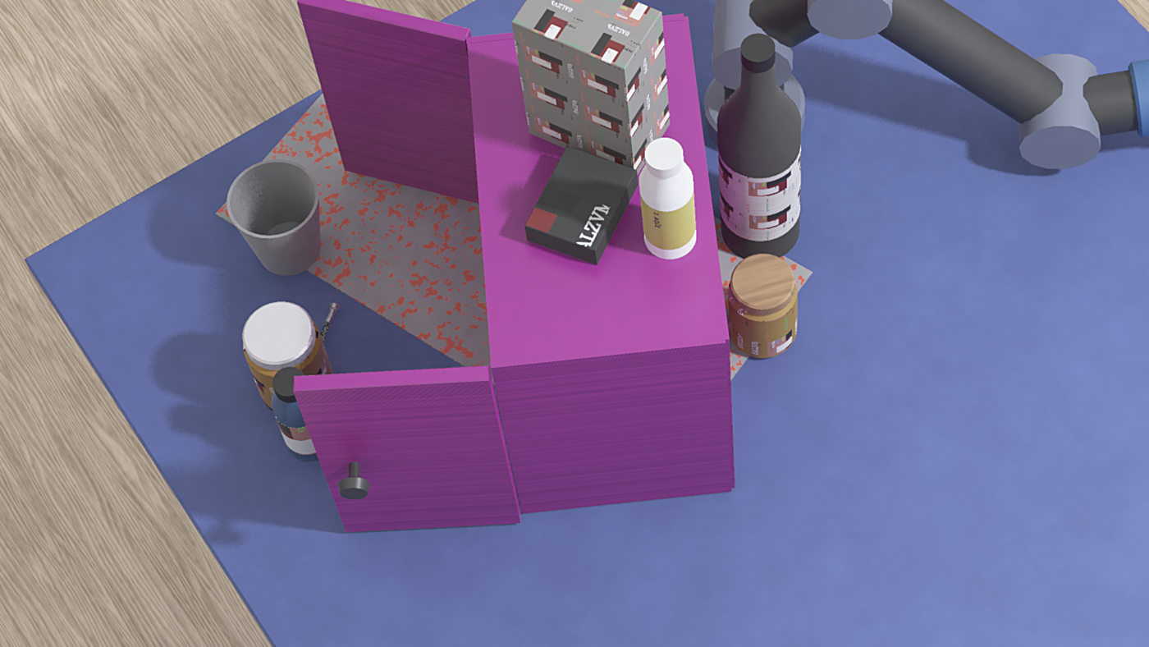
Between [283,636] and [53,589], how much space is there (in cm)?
111.7

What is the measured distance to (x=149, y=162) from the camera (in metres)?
3.580

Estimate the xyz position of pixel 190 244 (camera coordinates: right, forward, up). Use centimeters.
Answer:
(-37.8, 244.1, 7.8)

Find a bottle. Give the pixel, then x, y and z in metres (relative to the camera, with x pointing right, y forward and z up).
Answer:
[759, 158], at (0.166, 2.220, 0.148)

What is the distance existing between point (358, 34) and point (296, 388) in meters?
0.377

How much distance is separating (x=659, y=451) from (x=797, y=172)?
0.300 meters

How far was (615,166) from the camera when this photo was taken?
81.85 inches

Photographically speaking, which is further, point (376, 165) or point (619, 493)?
point (376, 165)

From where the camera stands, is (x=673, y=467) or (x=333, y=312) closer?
(x=673, y=467)

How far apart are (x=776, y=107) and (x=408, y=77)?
0.341 meters

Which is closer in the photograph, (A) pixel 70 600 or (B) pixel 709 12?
(B) pixel 709 12

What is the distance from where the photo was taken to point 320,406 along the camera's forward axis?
6.729 feet

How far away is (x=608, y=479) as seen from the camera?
2222 millimetres

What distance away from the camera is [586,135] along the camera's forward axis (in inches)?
81.98

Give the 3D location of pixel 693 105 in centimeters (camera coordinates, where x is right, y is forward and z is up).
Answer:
(10.3, 213.3, 18.8)

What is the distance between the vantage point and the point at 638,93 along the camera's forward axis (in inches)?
79.29

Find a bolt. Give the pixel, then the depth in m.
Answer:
[329, 318], 2.378 m

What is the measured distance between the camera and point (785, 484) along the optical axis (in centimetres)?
226.8

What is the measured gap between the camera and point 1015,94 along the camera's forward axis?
2.311m
